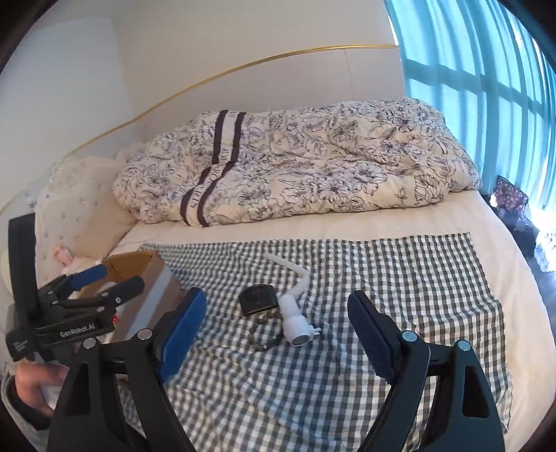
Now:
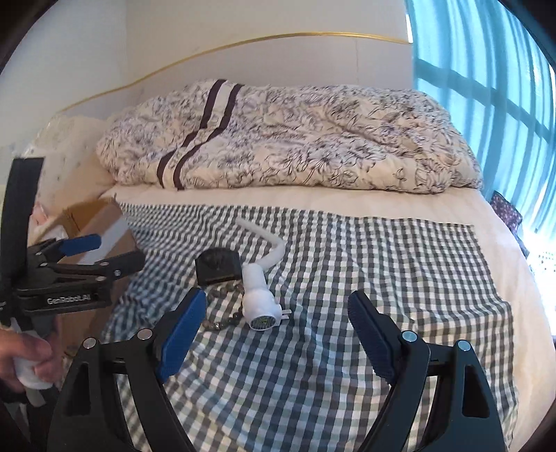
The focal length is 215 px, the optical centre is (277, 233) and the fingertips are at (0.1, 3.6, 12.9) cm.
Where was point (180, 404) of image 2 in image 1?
[244, 409]
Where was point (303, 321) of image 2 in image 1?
[330, 335]
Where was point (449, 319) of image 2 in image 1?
[445, 321]
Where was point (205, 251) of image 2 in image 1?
[244, 288]
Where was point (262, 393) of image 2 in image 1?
[305, 392]
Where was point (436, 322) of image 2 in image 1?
[434, 325]
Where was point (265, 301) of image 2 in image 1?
[300, 323]
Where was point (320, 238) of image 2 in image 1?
[337, 265]
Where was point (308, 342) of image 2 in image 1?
[335, 350]
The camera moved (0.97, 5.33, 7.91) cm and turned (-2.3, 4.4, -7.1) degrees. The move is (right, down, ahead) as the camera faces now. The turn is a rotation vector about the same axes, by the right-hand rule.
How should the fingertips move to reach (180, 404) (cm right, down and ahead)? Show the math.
Same point in image 1: (244, 409)
Lens distortion: too large to triangulate
Depth by eye ≈ 16.8 cm
Right of the camera ≈ -11.0 cm
Down from the camera ≈ 19.5 cm
Offset = (right, down, depth) - fingertips = (-11.0, 19.5, 16.8) - (0.1, 3.6, 12.9) = (-11.1, 15.9, 3.9) cm
Between the fingers? no
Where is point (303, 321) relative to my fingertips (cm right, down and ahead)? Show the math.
Same point in image 1: (330, 335)
Lens distortion: too large to triangulate
Depth by eye ≈ 25.2 cm
Right of the camera ≈ 3.2 cm
Down from the camera ≈ 11.0 cm
Offset = (right, down, depth) - fingertips = (3.2, 11.0, 25.2) - (0.1, 3.6, 12.9) = (3.1, 7.4, 12.3) cm
Between the fingers? no
